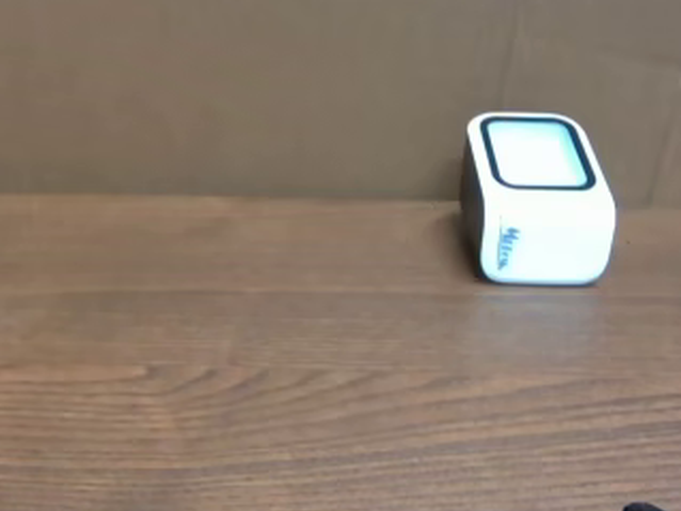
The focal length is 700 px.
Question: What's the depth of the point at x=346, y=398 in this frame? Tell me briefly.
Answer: Its depth is about 38.5 cm.

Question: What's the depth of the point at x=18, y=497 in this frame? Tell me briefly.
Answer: Its depth is about 30.3 cm.

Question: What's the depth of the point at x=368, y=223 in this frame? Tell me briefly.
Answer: Its depth is about 59.1 cm.

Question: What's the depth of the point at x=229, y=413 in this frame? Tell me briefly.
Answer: Its depth is about 36.6 cm.

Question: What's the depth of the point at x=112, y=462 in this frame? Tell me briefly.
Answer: Its depth is about 32.7 cm.

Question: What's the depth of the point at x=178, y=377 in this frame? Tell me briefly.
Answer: Its depth is about 39.1 cm.

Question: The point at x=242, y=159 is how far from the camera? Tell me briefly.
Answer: Close to 63.5 cm.

